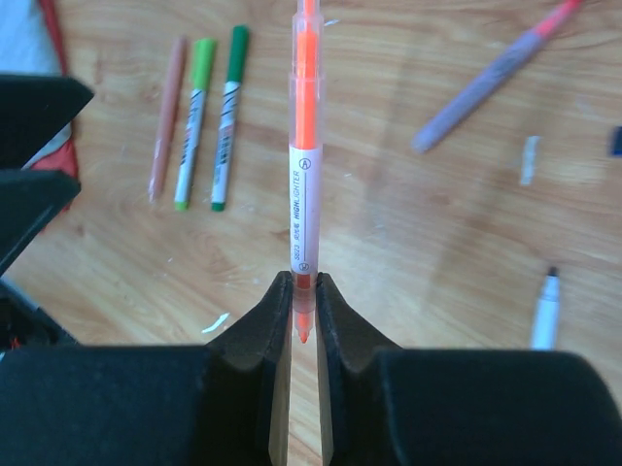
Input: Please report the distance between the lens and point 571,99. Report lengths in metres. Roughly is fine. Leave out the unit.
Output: 0.19
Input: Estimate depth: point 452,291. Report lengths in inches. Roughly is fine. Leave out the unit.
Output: 9
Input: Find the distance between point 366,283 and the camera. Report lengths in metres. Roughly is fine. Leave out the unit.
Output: 0.24
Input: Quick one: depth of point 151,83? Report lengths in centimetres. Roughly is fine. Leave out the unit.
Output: 35
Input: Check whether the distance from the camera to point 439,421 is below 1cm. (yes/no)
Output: No.
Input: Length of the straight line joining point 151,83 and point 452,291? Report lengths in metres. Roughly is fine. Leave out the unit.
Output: 0.31
